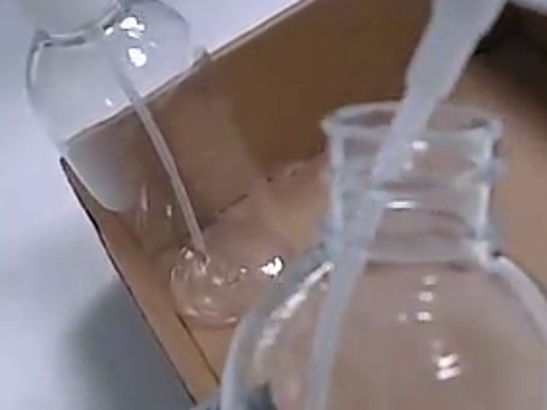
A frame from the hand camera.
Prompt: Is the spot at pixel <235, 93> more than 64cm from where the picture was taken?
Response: Nope

